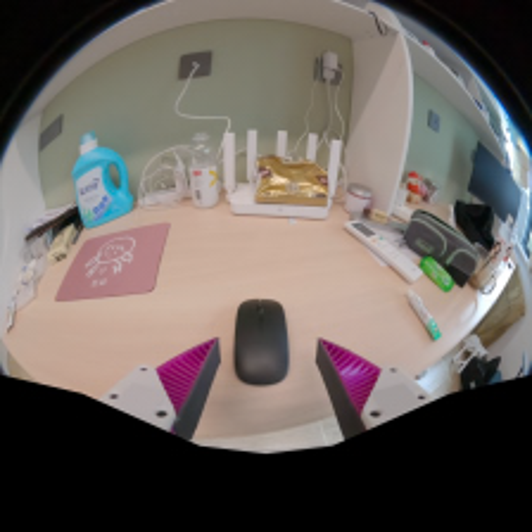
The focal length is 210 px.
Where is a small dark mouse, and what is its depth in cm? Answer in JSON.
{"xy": [262, 338], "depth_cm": 21.0}
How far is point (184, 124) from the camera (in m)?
0.436
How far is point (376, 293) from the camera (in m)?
0.294
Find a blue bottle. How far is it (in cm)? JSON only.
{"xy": [98, 200], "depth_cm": 39.4}
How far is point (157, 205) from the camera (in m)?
0.505
